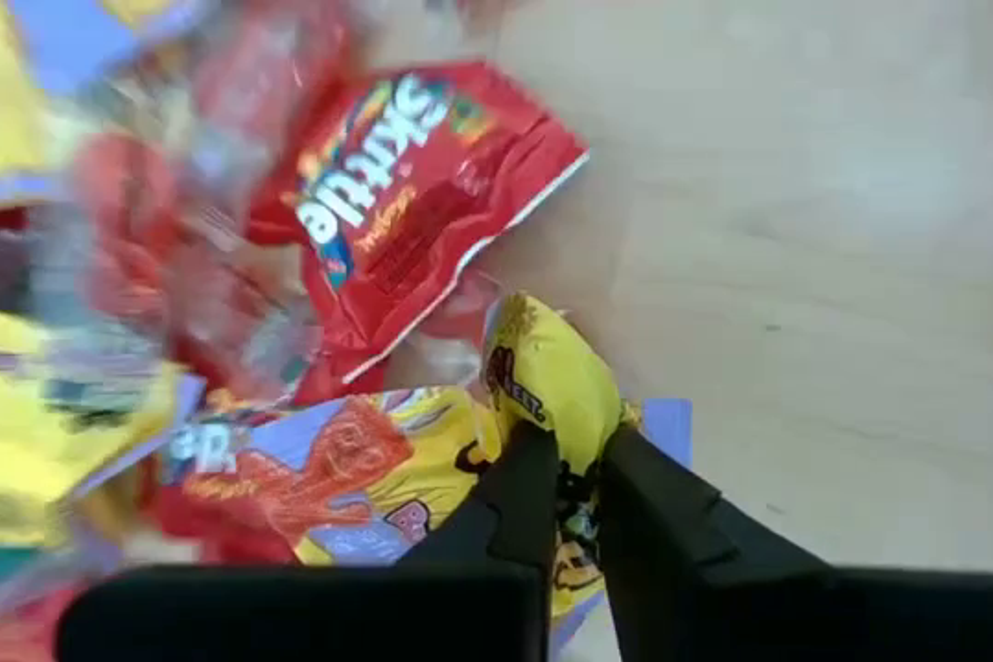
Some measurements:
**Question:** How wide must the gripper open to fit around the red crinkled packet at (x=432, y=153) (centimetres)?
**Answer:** 7.0 cm

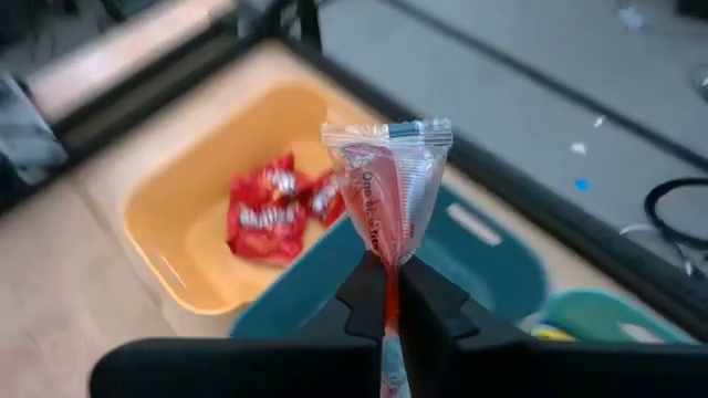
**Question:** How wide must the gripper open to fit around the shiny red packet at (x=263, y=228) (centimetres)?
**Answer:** 7.4 cm

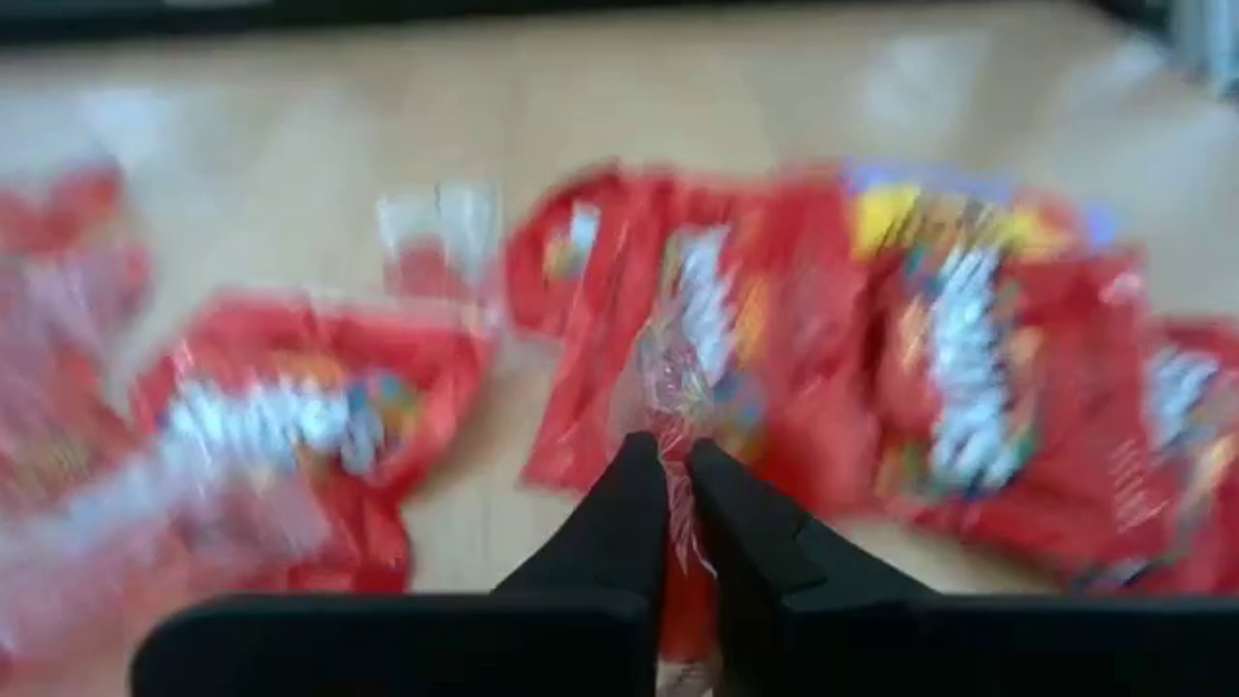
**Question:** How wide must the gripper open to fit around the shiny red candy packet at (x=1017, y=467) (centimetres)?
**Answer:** 5.1 cm

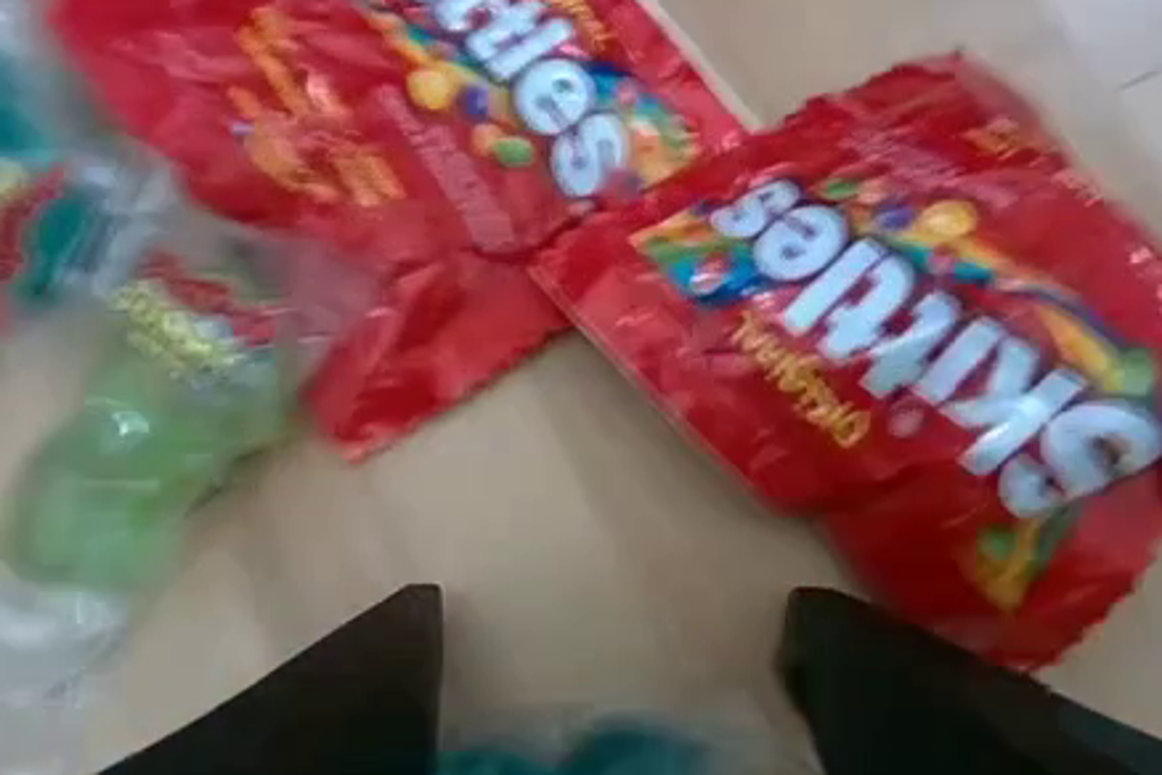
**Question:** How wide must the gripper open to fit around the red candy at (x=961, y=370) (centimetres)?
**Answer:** 6.6 cm

